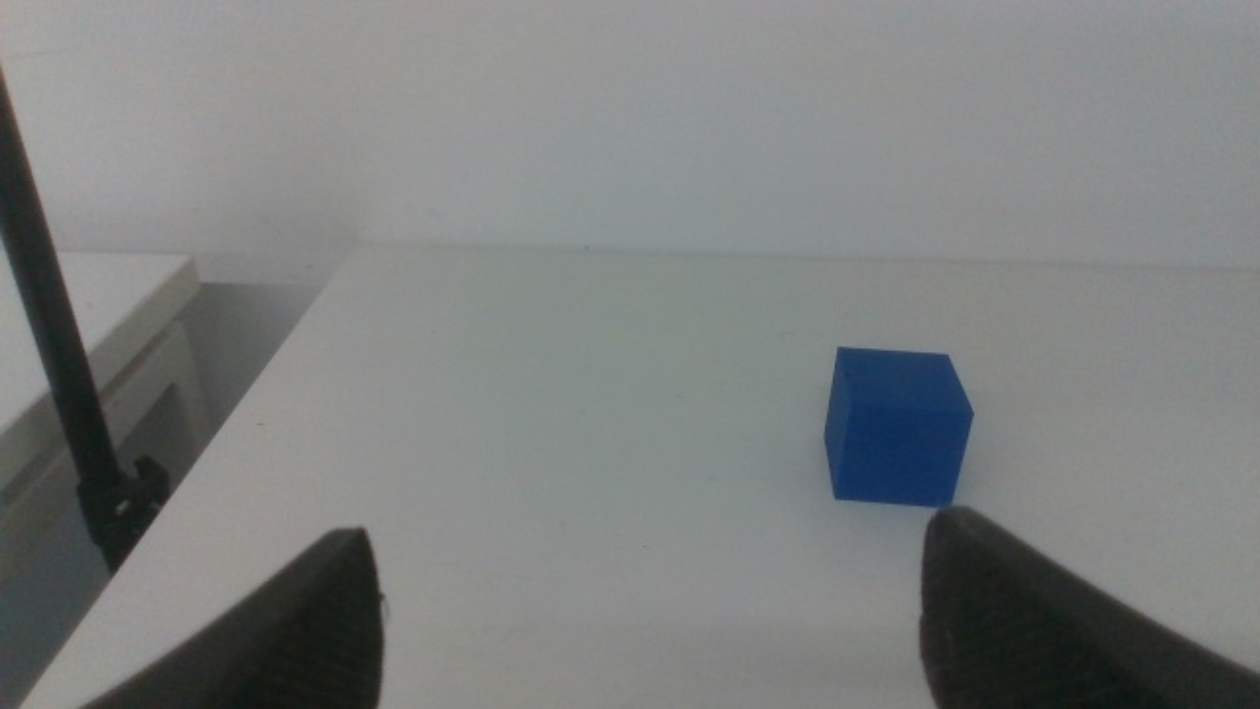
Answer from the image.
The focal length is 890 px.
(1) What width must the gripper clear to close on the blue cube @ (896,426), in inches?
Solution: That'd be about 2.5 inches.
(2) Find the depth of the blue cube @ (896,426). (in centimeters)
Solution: Close to 36.7 centimeters.
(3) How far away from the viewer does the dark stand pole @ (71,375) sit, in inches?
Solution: Around 15.6 inches.
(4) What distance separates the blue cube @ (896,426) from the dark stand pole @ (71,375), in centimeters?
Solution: Roughly 35.7 centimeters in a straight line.
